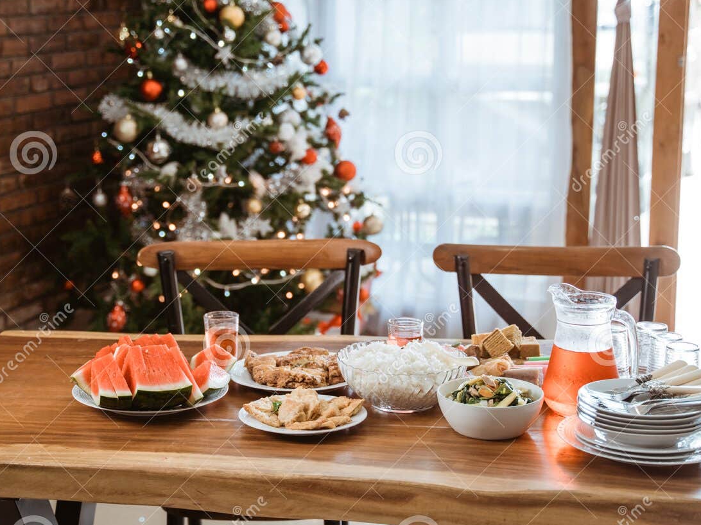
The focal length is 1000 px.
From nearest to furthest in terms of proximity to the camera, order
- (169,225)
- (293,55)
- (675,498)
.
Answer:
(675,498)
(169,225)
(293,55)

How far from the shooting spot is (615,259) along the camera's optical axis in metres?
2.17

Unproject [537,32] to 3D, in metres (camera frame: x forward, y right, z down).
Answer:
(3.84, 0.71, -0.88)

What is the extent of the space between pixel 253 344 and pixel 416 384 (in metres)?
0.45

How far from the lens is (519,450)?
4.68 feet

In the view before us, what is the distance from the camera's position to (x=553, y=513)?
1.28 m

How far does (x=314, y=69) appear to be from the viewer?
12.0ft

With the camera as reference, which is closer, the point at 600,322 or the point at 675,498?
the point at 675,498

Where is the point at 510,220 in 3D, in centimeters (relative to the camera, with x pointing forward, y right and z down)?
(400, 64, -17)

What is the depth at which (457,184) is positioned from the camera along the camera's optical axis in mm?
4049

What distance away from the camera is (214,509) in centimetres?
137

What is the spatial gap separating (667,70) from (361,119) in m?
1.22

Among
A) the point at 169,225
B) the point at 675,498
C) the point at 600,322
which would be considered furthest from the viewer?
the point at 169,225

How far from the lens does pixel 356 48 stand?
4.07m

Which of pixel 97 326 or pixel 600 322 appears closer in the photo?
pixel 600 322

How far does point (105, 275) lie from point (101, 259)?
0.09m

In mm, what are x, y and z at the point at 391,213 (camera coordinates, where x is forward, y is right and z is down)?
(4155, 171, -202)

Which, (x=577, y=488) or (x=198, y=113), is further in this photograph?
(x=198, y=113)

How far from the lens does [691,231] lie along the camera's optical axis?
3775mm

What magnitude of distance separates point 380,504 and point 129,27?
8.81ft

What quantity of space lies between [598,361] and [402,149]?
2649mm

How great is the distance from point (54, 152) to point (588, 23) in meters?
2.13

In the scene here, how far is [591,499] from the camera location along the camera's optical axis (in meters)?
1.27
